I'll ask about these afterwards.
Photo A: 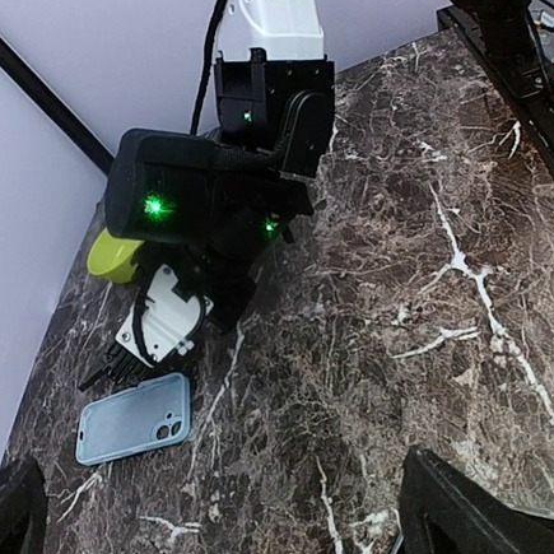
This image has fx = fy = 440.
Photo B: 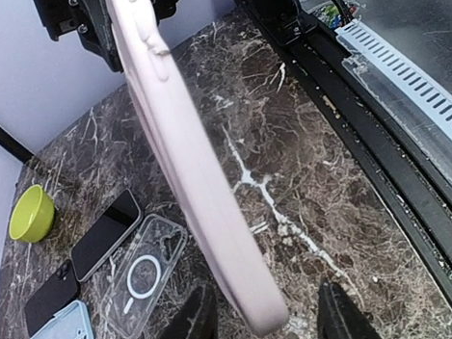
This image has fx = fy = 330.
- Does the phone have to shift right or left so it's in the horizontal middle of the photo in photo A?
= right
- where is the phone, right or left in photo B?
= left
